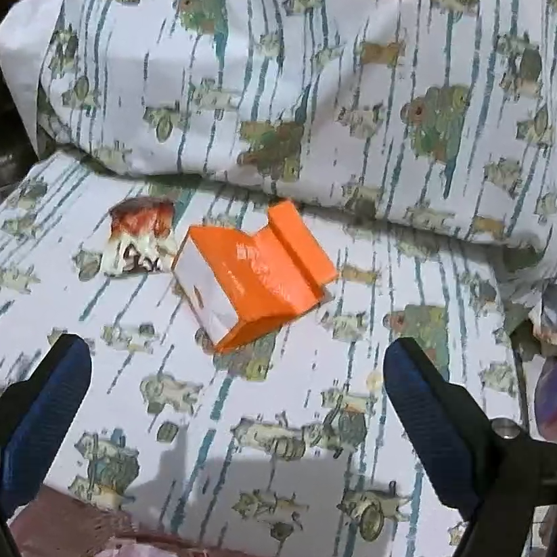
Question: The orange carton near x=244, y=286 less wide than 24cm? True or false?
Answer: True

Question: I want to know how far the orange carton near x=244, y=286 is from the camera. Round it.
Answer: 31cm

